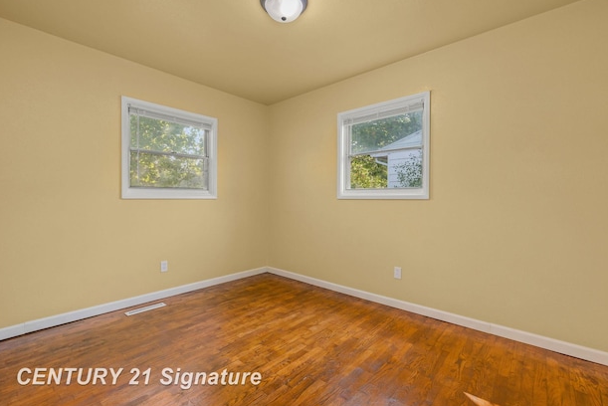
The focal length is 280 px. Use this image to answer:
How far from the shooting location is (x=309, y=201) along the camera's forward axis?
3.91m

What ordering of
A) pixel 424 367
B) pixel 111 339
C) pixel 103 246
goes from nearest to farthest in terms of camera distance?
pixel 424 367 → pixel 111 339 → pixel 103 246

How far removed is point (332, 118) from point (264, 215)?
1.83 meters

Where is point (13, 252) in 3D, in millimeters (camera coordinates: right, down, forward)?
(-2441, 413, 2396)

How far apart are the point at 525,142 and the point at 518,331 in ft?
5.08

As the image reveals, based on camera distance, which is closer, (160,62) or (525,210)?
(525,210)

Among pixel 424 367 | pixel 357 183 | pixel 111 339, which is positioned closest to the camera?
pixel 424 367

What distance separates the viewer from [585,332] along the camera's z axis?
80.9 inches

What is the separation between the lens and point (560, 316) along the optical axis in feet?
7.05

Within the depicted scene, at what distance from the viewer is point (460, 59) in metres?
2.59

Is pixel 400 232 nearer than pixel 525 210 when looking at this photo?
No

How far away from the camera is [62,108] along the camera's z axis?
2.60m

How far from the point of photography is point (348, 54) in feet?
9.29

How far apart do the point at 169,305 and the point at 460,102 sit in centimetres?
359

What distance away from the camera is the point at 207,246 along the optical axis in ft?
12.3

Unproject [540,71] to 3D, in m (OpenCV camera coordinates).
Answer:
(1.88, -1.04, 2.20)

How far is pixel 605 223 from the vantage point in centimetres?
199

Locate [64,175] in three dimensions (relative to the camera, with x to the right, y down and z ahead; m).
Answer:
(-2.22, -0.25, 2.62)

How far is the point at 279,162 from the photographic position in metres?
4.32

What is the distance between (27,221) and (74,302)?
841 mm

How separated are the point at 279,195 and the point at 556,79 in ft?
10.8

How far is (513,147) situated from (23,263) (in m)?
4.27

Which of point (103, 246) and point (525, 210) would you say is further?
point (103, 246)
